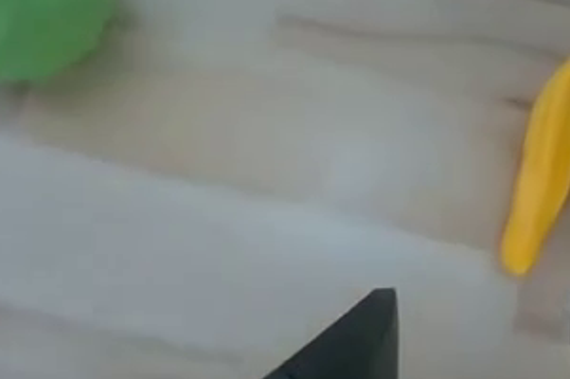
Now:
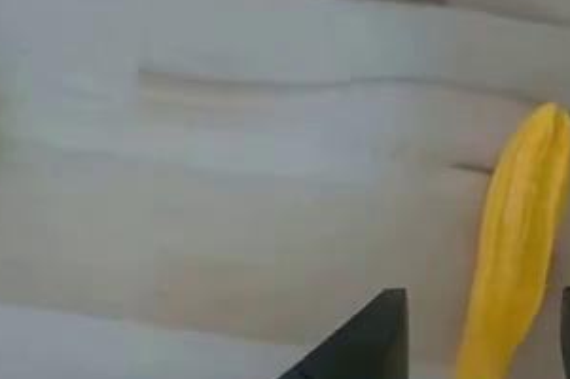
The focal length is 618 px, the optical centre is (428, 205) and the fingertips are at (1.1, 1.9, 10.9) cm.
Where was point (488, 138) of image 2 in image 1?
[530, 82]
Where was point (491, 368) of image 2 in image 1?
[529, 243]
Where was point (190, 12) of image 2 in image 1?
out of view
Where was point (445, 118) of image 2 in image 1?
[500, 67]
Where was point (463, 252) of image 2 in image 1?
[508, 162]
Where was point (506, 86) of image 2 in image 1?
[547, 47]
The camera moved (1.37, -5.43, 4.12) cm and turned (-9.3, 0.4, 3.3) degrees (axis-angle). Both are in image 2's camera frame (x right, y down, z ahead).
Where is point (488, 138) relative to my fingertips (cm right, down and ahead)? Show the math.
In image 1: (530, 82)
Lens distortion: small
Without the rotation = (530, 82) rotated by (9.3, -0.4, -3.3) degrees = (520, -32)
Disparity in y = -32 - 138 = -170 px
Pixels from centre = -32 - 205 = -237 px
Depth = (focal length * move down - pixels from centre * move ahead) / disparity = (618 * (-5.43) - (-237) * 4.12) / (-170) = (-3355.74 - (-976.44)) / (-170) = -2379.3 / (-170) = 14.0 cm
Right of the camera = (x - centre x) * depth / focal length = (488 - 428) * 14.0 / 618 = 1.4 cm
Down from the camera = (y - centre y) * depth / focal length = (138 - 205) * 14.0 / 618 = -1.5 cm
From the fingertips = (right, down, depth) - fingertips = (1.4, -1.5, 14.0) - (1.1, 1.9, 10.9) = (0.3, -3.4, 3.1) cm
Is that point where the fingertips would close? no
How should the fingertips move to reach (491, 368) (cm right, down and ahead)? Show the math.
In image 1: (529, 243)
Lens distortion: small
Without the rotation = (529, 243) rotated by (9.3, -0.4, -3.3) degrees = (524, 137)
Disparity in y = 137 - 368 = -231 px
Pixels from centre = 137 - 205 = -68 px
Depth = (focal length * move down - pixels from centre * move ahead) / disparity = (618 * (-5.43) - (-68) * 4.12) / (-231) = (-3355.74 - (-280.16)) / (-231) = -3075.58 / (-231) = 13.3 cm
Right of the camera = (x - centre x) * depth / focal length = (491 - 428) * 13.3 / 618 = 1.4 cm
Down from the camera = (y - centre y) * depth / focal length = (368 - 205) * 13.3 / 618 = 3.5 cm
From the fingertips = (right, down, depth) - fingertips = (1.4, 3.5, 13.3) - (1.1, 1.9, 10.9) = (0.3, 1.6, 2.4) cm
Is that point where the fingertips would close? no
